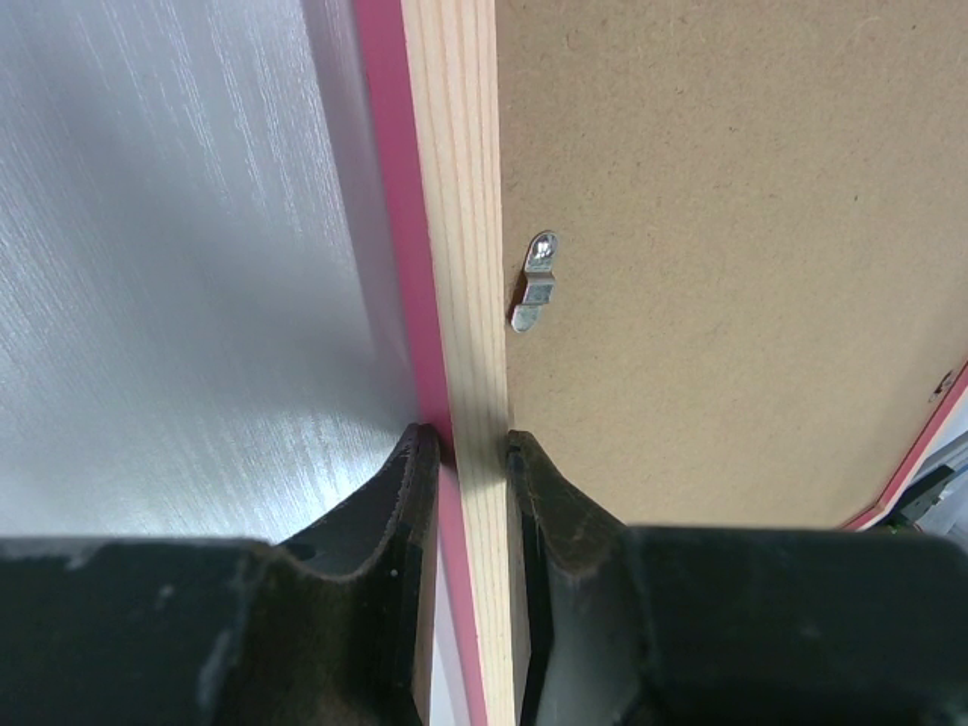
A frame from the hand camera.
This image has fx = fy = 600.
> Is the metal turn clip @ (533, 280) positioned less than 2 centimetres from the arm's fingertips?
no
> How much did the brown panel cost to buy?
The photo can't tell me what the panel cost.
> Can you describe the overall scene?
A dark gripper's two fingers are positioned on either side of a pale wooden strip with a pink outer side. To the right of the strip is a flat brown board with a small metal clip on it, and to the left is a smooth grey surface.
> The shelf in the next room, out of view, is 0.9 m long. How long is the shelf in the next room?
The shelf in the next room is 0.9 m long.
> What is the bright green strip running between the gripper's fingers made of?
The strip between the fingers isn't bright green; it is pale, wood-grained material with a pink side.
